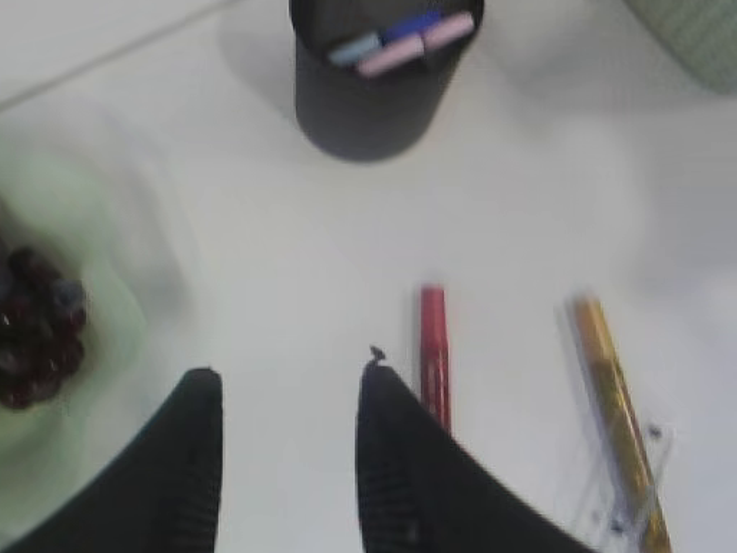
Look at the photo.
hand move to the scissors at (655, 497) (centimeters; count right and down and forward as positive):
[17.1, 16.0, 16.3]
